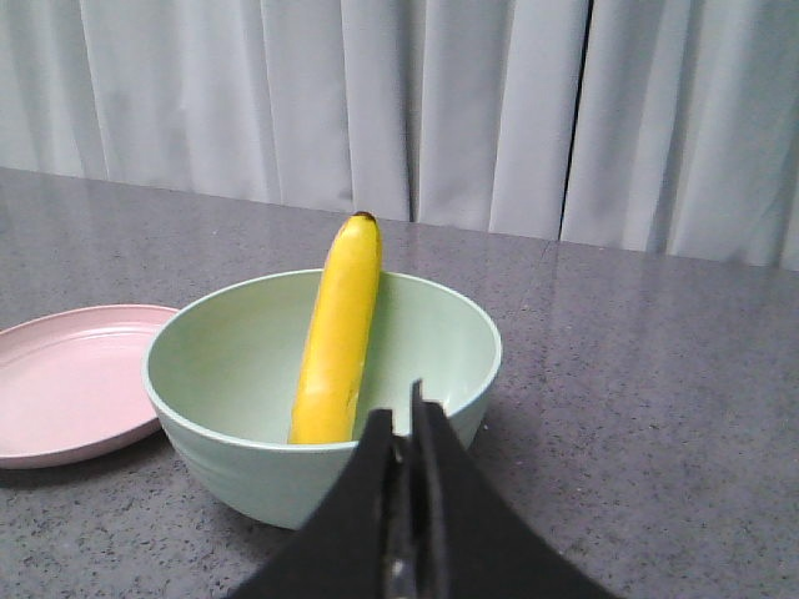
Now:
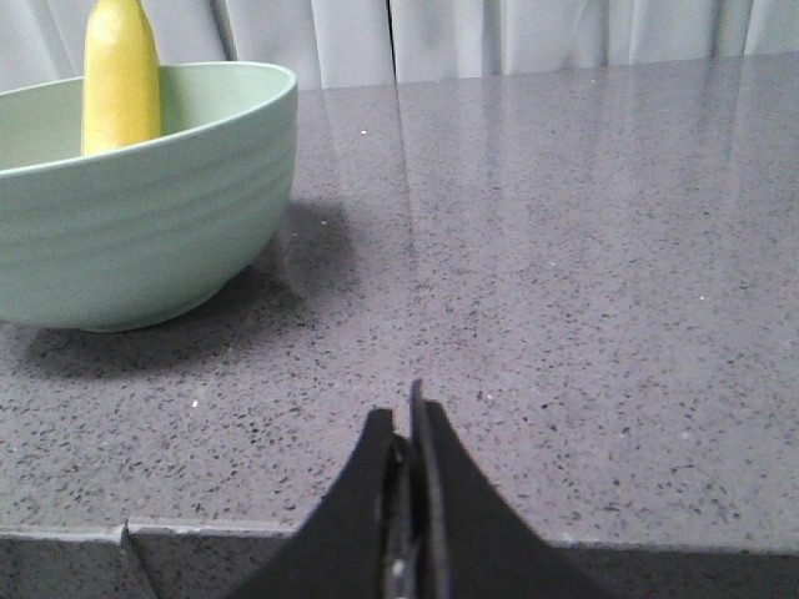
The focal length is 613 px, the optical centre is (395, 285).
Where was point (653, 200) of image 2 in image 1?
out of view
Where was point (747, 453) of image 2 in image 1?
out of view
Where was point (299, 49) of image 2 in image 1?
[474, 193]
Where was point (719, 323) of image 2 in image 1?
out of view
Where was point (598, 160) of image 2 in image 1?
[760, 412]
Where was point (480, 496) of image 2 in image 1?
on the gripper
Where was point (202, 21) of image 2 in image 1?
[396, 158]
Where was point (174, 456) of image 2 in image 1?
out of view
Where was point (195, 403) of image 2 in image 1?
out of view
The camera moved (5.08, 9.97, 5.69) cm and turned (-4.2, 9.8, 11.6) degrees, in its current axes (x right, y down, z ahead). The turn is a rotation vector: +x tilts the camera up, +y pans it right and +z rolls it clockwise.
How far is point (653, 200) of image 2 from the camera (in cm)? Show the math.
Match in image 1: out of view, so can't triangulate
Estimated depth ≈ 37.1 cm
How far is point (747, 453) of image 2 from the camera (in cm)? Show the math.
Match in image 1: out of view, so can't triangulate
Estimated depth ≈ 19.6 cm
